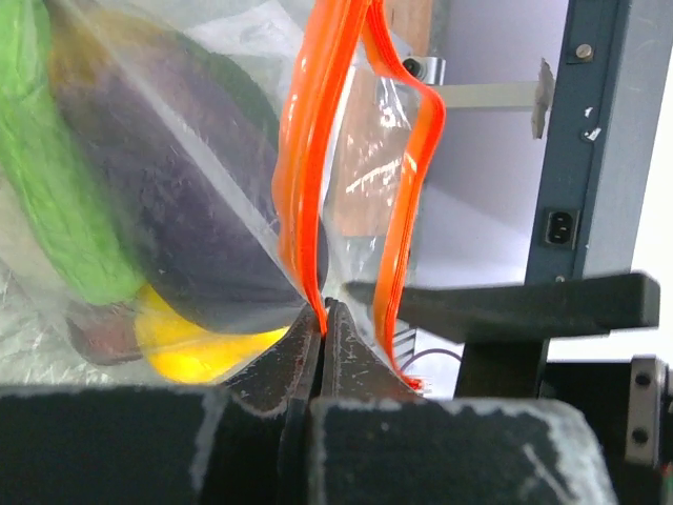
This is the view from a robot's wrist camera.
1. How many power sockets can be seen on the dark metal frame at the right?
Just one
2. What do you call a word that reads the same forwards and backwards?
A palindrome
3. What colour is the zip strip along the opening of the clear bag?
The zip strip is bright orange.
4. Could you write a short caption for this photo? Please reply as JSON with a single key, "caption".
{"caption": "A gripper pinching the edge of a clear zip bag filled with produce-like items"}
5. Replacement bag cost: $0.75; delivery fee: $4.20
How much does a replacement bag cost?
A replacement bag costs $0.75.
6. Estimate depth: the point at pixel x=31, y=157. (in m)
0.220 meters
